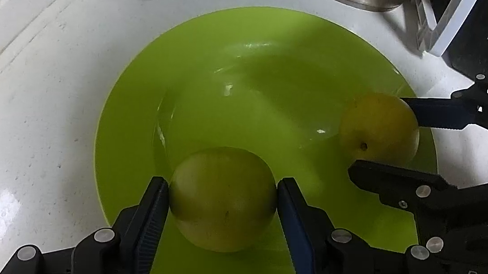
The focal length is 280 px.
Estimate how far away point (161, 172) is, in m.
0.15
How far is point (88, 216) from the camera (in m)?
0.14
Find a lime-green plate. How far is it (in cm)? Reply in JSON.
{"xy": [264, 81], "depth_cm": 19.2}
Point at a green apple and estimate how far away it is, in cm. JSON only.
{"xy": [222, 190], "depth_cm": 10.1}
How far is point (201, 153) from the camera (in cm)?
11.5
